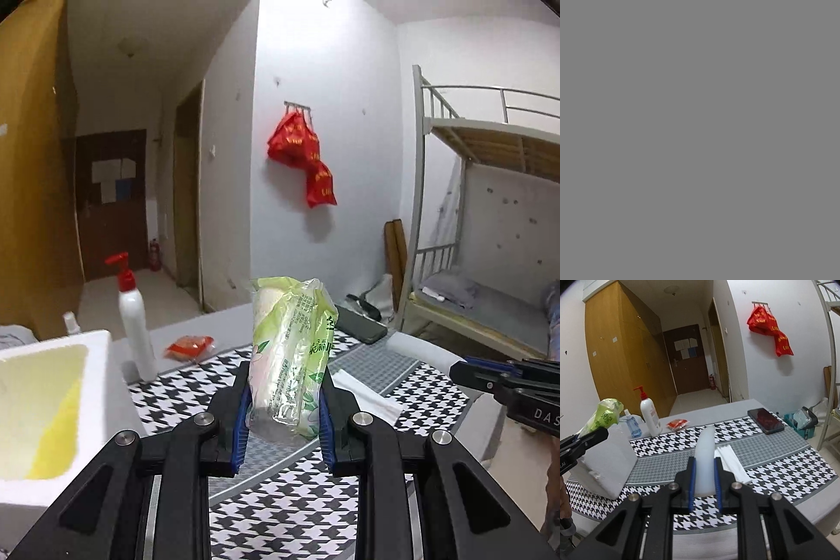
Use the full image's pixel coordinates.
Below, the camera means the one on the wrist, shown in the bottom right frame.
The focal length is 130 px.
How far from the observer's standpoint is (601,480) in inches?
8.47

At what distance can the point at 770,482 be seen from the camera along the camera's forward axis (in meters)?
0.221

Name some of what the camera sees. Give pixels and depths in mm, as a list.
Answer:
- white foam strip (705, 459): 119 mm
- pump bottle (648, 415): 454 mm
- phone (765, 420): 414 mm
- red packet (677, 423): 494 mm
- folded white towel (732, 459): 285 mm
- small blue spray bottle (633, 425): 506 mm

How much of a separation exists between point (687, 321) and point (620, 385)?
3.000m

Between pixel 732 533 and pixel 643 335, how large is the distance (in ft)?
8.224

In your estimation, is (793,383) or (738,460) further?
(793,383)

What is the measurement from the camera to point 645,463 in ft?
1.176

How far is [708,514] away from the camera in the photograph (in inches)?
7.68

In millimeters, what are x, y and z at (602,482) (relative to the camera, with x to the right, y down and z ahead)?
(-226, 139, 214)

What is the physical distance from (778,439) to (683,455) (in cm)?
28.0

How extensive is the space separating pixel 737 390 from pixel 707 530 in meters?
1.802

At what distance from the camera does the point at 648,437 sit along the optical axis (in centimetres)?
49.9

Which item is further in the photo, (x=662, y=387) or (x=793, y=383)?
(x=662, y=387)

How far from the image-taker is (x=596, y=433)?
0.136m

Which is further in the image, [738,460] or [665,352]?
[665,352]

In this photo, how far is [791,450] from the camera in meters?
0.276

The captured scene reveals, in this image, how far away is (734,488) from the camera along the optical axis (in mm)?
70

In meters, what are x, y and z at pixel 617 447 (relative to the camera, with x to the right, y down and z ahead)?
(-0.223, 0.069, 0.299)
